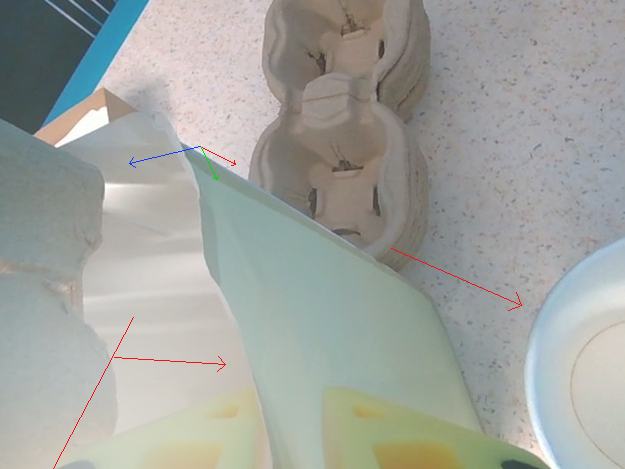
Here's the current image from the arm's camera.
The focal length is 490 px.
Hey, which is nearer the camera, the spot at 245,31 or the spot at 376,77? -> The spot at 376,77
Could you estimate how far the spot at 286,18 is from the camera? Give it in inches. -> About 13.4 inches
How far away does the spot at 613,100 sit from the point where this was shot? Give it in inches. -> About 12.7 inches
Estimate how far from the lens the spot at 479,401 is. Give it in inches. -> About 12.0 inches
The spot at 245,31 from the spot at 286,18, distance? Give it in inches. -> About 6.6 inches
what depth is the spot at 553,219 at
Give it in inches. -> About 12.5 inches
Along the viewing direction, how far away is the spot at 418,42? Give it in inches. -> About 12.1 inches
